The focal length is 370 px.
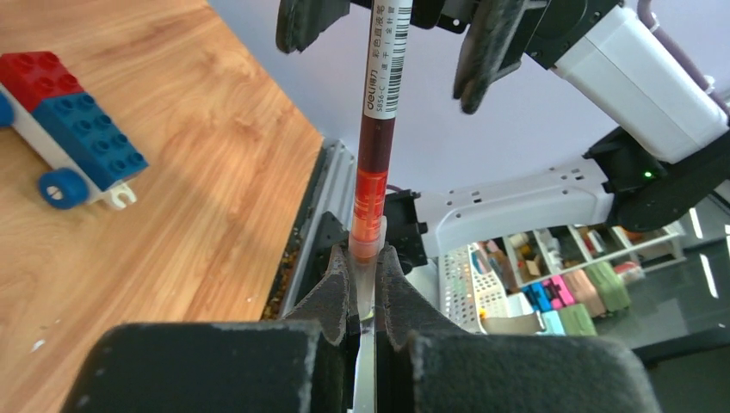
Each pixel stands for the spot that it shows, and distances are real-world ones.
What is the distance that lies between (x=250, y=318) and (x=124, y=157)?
179mm

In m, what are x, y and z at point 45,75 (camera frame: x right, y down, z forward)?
(-0.211, -0.087, 0.238)

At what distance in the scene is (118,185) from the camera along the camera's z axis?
270 mm

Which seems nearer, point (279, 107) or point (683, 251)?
point (279, 107)

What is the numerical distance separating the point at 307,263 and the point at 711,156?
41.2 cm

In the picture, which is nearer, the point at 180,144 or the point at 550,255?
the point at 180,144

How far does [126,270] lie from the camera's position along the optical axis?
0.903ft

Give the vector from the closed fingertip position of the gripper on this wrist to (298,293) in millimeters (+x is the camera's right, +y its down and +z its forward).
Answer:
(-82, 78, 275)

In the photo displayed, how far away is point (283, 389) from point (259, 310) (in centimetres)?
36.2

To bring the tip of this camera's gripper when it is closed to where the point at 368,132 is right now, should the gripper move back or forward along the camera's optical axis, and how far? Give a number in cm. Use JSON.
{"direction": "back", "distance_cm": 4.9}

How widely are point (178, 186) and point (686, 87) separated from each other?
17.13 inches

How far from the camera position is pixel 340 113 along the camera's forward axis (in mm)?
679

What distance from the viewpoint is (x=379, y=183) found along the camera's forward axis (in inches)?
4.35

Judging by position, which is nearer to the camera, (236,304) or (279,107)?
(236,304)

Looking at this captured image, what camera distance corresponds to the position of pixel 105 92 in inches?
12.84

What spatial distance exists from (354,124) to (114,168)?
1.597ft

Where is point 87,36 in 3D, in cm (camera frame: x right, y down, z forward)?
(-25.9, -15.8, 33.5)

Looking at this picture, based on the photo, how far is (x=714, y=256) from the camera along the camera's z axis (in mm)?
3363

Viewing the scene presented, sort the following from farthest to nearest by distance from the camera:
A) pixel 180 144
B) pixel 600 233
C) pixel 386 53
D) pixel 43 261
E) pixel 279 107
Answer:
pixel 600 233
pixel 279 107
pixel 180 144
pixel 43 261
pixel 386 53

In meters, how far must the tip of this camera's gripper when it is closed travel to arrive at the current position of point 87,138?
0.22

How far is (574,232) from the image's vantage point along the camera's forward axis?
415.3 cm

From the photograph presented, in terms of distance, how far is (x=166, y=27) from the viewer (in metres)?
0.43

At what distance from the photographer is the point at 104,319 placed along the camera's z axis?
0.817ft

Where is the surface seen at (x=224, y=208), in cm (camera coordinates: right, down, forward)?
(-15.3, -0.1, 38.5)

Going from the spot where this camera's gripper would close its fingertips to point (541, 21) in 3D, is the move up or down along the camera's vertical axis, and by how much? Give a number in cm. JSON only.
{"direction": "up", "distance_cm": 13.1}

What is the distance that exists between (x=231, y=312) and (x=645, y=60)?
38.7cm

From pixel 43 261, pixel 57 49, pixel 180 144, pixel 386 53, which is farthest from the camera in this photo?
pixel 180 144
